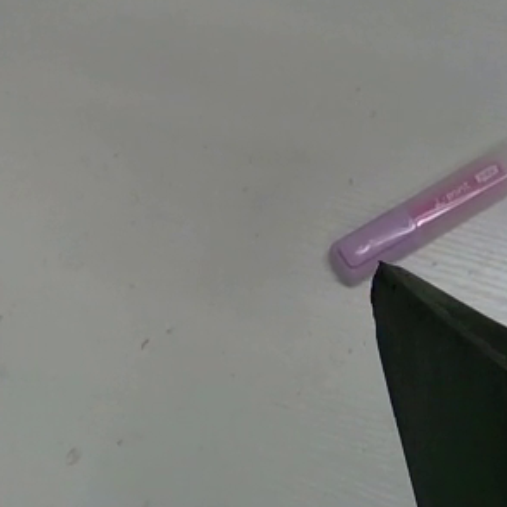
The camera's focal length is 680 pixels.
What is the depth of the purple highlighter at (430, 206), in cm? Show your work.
Actual size ≈ 2.4 cm
Endpoints: (422, 192), (446, 232)
Apparent size = √((446 − 422)² + (232 − 192)²) = 47 px
Distance from the camera = focal length × actual size / apparent size = 680 × 2.4 / 47 = 34.7 cm
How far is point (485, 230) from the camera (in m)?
0.355
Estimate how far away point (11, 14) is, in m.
0.480
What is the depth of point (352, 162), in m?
0.384
